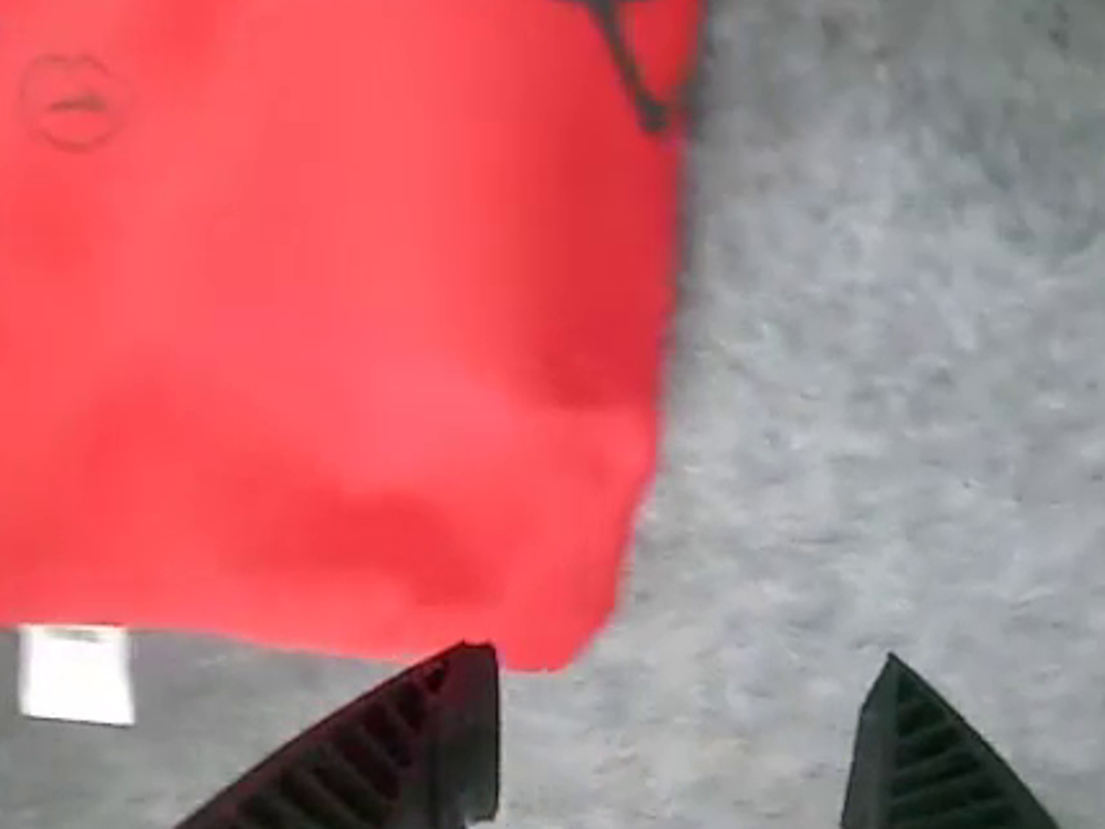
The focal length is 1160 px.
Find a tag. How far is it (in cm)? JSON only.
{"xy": [73, 672], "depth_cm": 19.9}
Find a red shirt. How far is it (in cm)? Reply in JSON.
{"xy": [189, 262], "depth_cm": 16.4}
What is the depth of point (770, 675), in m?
0.201
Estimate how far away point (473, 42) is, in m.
0.149
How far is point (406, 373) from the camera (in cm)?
17.0
